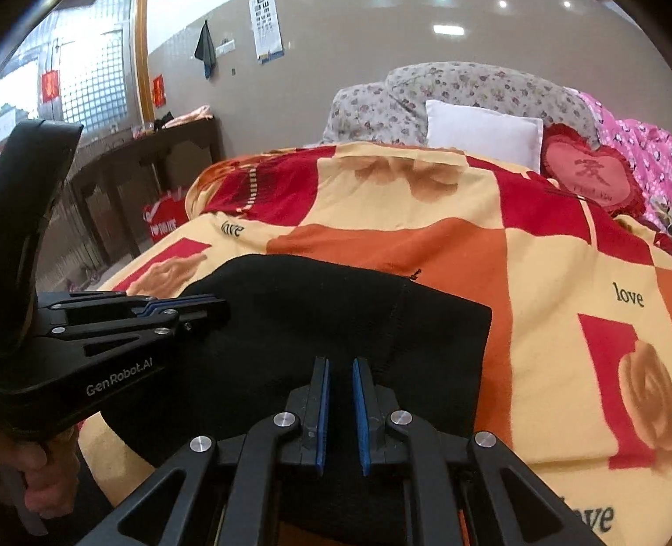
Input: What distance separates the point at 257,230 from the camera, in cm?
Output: around 32.2 cm
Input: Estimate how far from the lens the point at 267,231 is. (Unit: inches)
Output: around 12.7 in
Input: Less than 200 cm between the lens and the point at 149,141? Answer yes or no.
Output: yes
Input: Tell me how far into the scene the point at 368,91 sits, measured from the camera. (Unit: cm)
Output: around 88.2 cm
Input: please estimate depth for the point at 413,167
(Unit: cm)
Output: around 32.9 cm
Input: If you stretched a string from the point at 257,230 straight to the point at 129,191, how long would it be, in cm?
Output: around 214.7 cm
